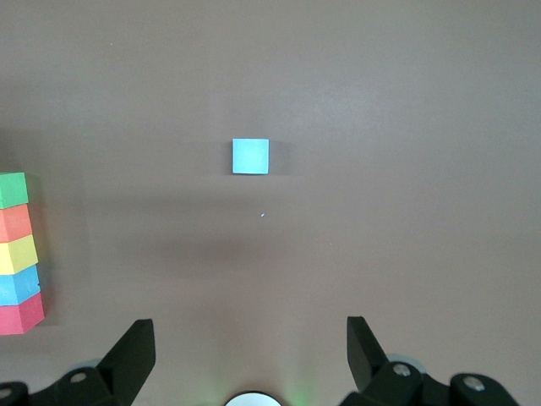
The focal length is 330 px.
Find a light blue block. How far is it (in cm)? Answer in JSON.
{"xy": [250, 151], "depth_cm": 55.6}
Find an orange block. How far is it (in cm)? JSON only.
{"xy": [15, 227], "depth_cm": 59.9}
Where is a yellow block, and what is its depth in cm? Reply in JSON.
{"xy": [18, 254], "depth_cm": 60.8}
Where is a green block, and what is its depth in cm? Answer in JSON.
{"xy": [13, 194], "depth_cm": 59.3}
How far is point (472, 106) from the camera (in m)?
0.595
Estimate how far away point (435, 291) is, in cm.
66.0
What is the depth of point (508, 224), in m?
0.634
